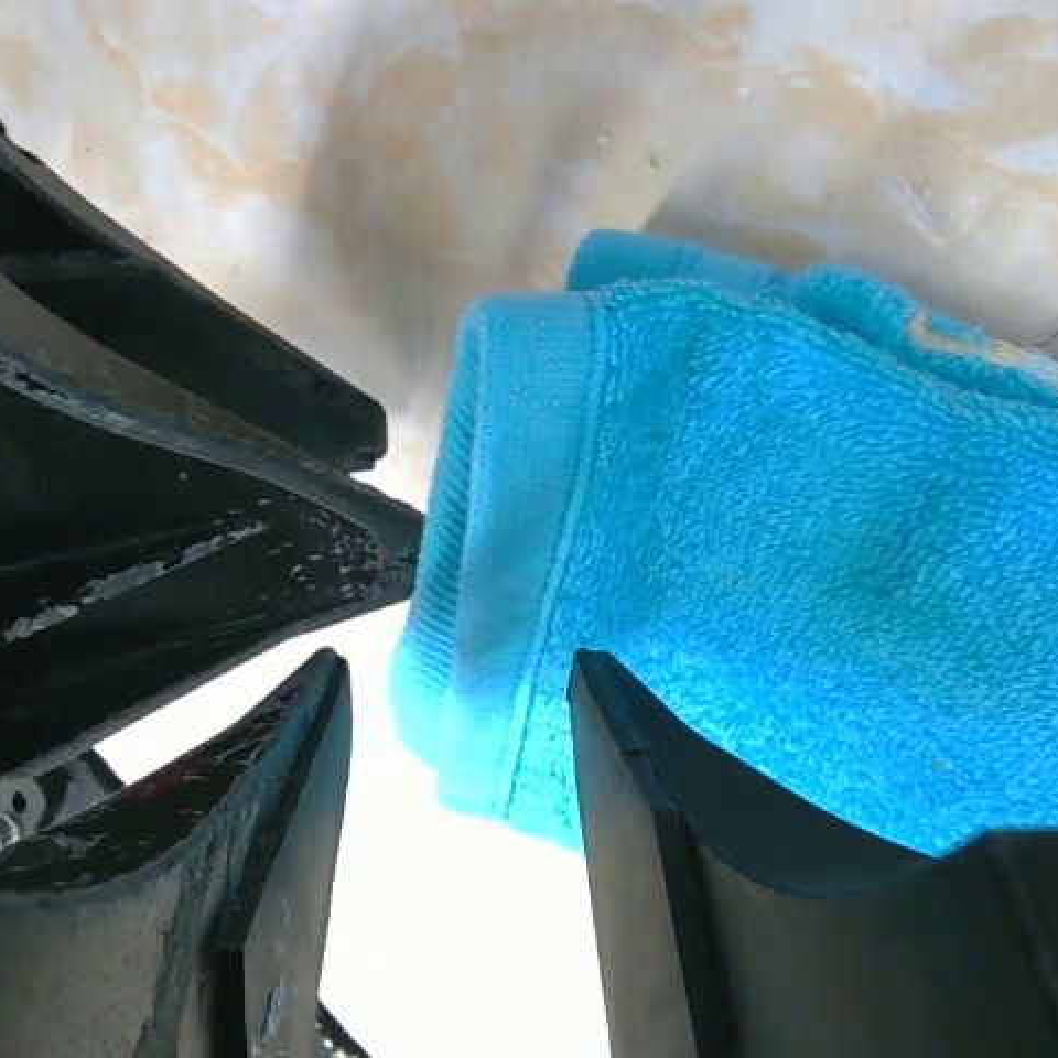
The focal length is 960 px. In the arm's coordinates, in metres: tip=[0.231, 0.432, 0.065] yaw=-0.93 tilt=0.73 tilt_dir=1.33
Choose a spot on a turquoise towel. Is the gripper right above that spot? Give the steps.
Turquoise towel: at (1001, 585)
Where the gripper would land: (466, 666)
Offset right in the picture: about 0.071 m
Offset up in the picture: about 0.021 m
Picture right, in the arm's axes = (cos(yaw), sin(yaw)) = (cos(-0.93), sin(-0.93)) = (0.598, -0.802)
Picture up, in the arm's axes = (-sin(yaw), cos(yaw)) = (0.802, 0.598)
Move = offset right * picture right + offset up * picture up = 0.071 * (0.598, -0.802) + 0.021 * (0.802, 0.598) = (0.059, -0.044) m
Target = tip + move = (0.231, 0.432) + (0.059, -0.044) = (0.290, 0.388) m
Length of the move = sqrt(0.059^2 + (-0.044)^2) = 0.074 m
Lined up (within 0.02 m)? 0.074 >= 0.02, so no
